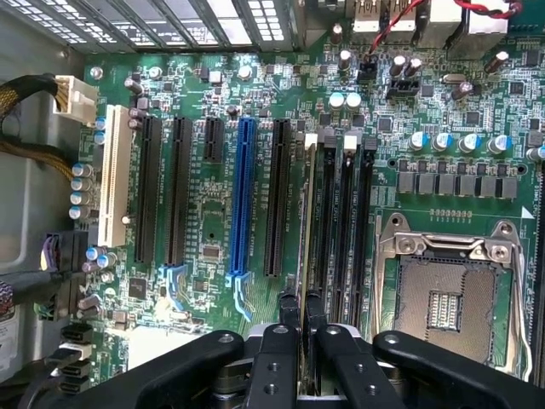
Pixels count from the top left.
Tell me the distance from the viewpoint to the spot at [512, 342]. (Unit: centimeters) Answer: 17.5cm
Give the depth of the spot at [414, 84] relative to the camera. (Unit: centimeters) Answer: 17.9cm
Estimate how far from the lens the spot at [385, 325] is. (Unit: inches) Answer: 7.3in
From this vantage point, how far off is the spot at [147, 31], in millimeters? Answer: 188mm
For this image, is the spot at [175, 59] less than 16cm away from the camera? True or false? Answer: false
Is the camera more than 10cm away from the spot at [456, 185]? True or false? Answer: true
